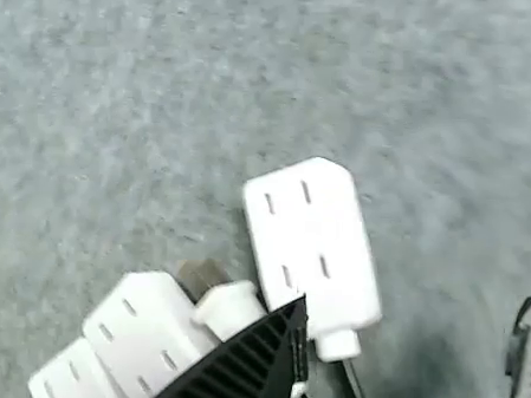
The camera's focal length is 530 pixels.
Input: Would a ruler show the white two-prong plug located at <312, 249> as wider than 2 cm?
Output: yes
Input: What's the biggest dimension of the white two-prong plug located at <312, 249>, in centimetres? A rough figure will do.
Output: 6
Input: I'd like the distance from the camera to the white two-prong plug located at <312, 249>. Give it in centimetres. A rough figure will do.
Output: 15
